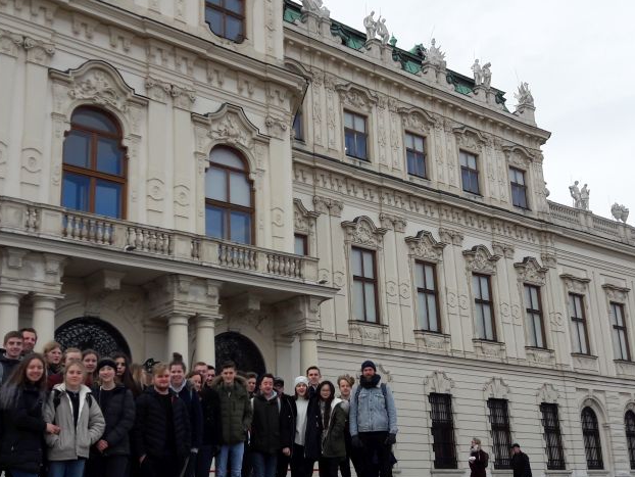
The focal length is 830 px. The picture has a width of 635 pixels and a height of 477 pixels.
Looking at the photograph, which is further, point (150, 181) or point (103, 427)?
point (150, 181)

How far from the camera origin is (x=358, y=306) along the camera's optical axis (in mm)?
26012

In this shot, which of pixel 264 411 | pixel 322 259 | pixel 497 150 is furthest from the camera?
pixel 497 150

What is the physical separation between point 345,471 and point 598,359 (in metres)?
23.4

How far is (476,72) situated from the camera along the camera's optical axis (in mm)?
33799

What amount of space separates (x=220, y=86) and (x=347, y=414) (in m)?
10.9

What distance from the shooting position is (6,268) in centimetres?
1525

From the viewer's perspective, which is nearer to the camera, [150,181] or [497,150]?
[150,181]

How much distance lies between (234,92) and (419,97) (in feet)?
36.4

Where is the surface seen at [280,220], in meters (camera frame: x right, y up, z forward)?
(-0.93, 0.46, 20.88)

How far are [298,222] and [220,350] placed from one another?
6953 millimetres

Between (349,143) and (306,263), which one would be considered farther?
(349,143)

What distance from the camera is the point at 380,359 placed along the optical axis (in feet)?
84.2

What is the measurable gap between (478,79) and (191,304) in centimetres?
2012

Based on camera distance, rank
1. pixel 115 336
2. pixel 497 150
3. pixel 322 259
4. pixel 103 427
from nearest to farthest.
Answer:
pixel 103 427 < pixel 115 336 < pixel 322 259 < pixel 497 150

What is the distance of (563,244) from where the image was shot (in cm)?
3386

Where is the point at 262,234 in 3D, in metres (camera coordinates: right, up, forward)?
(-1.34, 0.10, 20.45)

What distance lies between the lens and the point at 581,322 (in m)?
33.8

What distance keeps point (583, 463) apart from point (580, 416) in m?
1.77

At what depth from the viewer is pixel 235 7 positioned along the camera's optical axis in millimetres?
22062

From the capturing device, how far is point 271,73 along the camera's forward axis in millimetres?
21560

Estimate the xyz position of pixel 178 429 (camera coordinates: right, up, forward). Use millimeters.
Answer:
(-1616, -2213, 9647)

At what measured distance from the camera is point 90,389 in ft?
30.3
